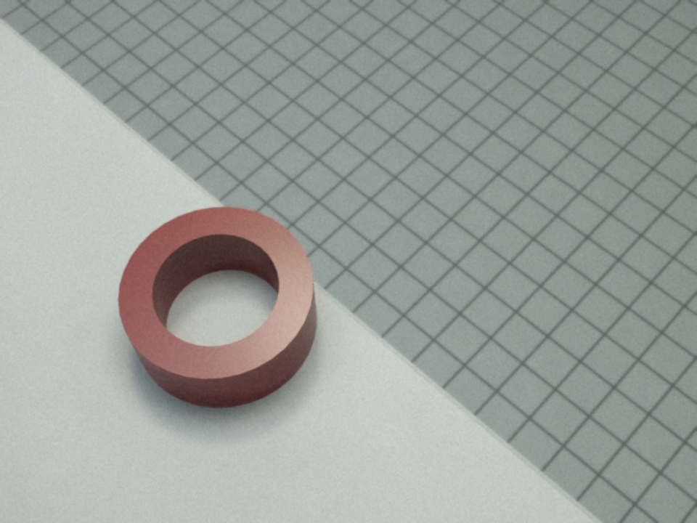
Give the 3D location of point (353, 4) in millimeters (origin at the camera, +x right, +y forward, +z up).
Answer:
(7, 1433, 389)

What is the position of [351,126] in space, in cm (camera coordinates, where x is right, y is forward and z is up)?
(0.4, 131.6, 18.8)

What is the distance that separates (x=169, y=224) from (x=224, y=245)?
1.5 cm

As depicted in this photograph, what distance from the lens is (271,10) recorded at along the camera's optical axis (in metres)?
1.43

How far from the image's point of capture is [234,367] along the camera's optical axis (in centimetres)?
22.7

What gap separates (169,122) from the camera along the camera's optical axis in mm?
1327

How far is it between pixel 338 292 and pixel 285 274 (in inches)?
37.30

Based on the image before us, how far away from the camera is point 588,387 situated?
111.5cm

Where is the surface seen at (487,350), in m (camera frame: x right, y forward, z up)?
(0.168, 1.141, -0.107)

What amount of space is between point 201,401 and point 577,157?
1112 millimetres

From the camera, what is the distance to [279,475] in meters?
0.23

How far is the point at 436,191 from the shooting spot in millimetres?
1259

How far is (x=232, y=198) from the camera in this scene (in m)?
1.26

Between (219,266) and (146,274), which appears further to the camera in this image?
(219,266)

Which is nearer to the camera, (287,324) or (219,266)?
(287,324)

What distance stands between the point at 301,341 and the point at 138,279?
0.146ft

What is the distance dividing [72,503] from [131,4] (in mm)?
1321

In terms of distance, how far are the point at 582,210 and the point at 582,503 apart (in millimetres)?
389

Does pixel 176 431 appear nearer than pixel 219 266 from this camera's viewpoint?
Yes

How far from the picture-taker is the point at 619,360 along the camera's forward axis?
113.1 cm

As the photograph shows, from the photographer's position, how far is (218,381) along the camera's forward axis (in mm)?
227
